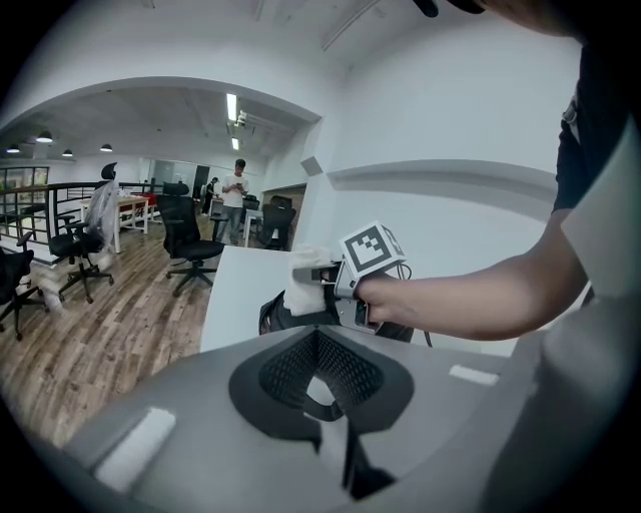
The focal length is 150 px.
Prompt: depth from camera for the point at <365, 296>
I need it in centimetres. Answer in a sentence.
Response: The camera sees the point at <365, 296> at a depth of 20.9 centimetres.

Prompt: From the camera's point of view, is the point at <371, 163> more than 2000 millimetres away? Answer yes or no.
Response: no

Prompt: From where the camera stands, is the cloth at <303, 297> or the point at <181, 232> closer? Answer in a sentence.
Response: For the cloth at <303, 297> versus the point at <181, 232>, closer to the camera is the cloth at <303, 297>.

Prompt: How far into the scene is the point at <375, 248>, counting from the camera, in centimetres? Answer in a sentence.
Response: Seen from the camera, the point at <375, 248> lies at a depth of 20.0 centimetres.

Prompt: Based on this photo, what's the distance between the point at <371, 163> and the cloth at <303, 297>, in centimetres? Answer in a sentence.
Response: As the crow flies, the point at <371, 163> to the cloth at <303, 297> is 111.8 centimetres.

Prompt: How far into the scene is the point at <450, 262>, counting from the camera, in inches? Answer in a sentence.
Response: The estimated depth of the point at <450, 262> from the camera is 26.0 inches.

